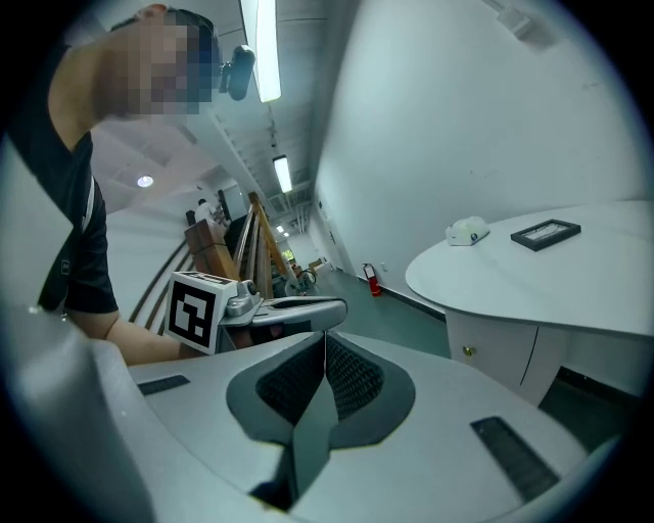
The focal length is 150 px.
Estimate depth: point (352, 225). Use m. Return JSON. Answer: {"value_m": 2.13}
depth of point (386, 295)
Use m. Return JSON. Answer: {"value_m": 1.88}
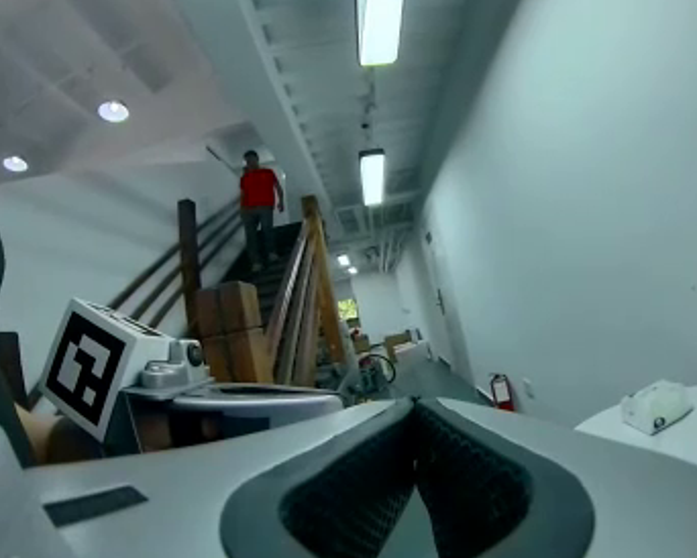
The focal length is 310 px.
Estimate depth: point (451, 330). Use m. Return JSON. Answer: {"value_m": 3.45}
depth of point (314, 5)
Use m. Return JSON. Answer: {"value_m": 1.19}
